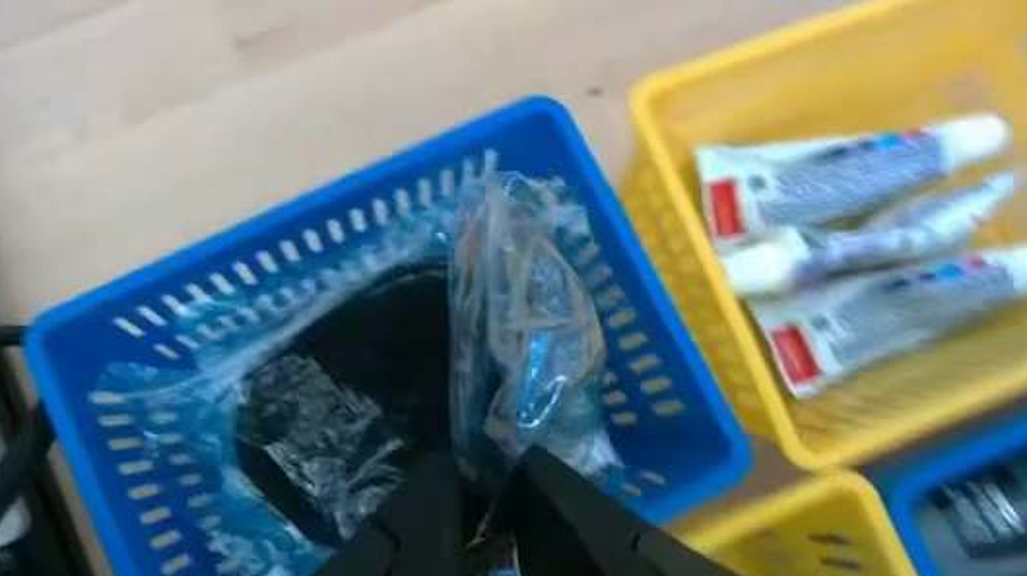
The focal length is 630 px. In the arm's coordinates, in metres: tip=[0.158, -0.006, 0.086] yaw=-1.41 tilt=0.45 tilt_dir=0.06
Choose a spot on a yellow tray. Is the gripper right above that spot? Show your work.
Yellow tray: pixel (967, 57)
Spot straight below the gripper: (444, 443)
Gap right in the image ~ 0.184 m
Gap up in the image ~ 0.133 m
Image right, in the arm's axes = (cos(yaw), sin(yaw)) = (cos(-1.41), sin(-1.41)) = (0.160, -0.987)
Image up, in the arm's axes = (-sin(yaw), cos(yaw)) = (0.987, 0.160)
Move = gap right * image right + gap up * image up = 0.184 * (0.160, -0.987) + 0.133 * (0.987, 0.160) = (0.161, -0.160) m
New position = tip + move = (0.158, -0.006) + (0.161, -0.160) = (0.319, -0.166) m
Length of the move = sqrt(0.161**2 + (-0.160)**2) = 0.227 m
Lined up (within 0.02 m)? 0.227 >= 0.02, so no
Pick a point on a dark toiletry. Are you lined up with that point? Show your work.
Dark toiletry: pixel (365, 396)
Spot straight below the gripper: (444, 443)
Gap right in the image ~ -0.024 m
Gap up in the image ~ 0.014 m
Image right, in the arm's axes = (cos(yaw), sin(yaw)) = (cos(-1.41), sin(-1.41)) = (0.160, -0.987)
Image up, in the arm's axes = (-sin(yaw), cos(yaw)) = (0.987, 0.160)
Move = gap right * image right + gap up * image up = -0.024 * (0.160, -0.987) + 0.014 * (0.987, 0.160) = (0.010, 0.026) m
New position = tip + move = (0.158, -0.006) + (0.010, 0.026) = (0.168, 0.020) m
Length of the move = sqrt(0.010**2 + 0.026**2) = 0.028 m
Lined up (within 0.02 m)? 0.028 >= 0.02, so no
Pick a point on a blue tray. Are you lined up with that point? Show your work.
Blue tray: pixel (144, 359)
Spot straight below the gripper: (444, 443)
Gap right in the image ~ -0.084 m
Gap up in the image ~ 0.024 m
Image right, in the arm's axes = (cos(yaw), sin(yaw)) = (cos(-1.41), sin(-1.41)) = (0.160, -0.987)
Image up, in the arm's axes = (-sin(yaw), cos(yaw)) = (0.987, 0.160)
Move = gap right * image right + gap up * image up = -0.084 * (0.160, -0.987) + 0.024 * (0.987, 0.160) = (0.010, 0.087) m
New position = tip + move = (0.158, -0.006) + (0.010, 0.087) = (0.168, 0.081) m
Length of the move = sqrt(0.010**2 + 0.087**2) = 0.088 m
Lined up (within 0.02 m)? 0.088 >= 0.02, so no
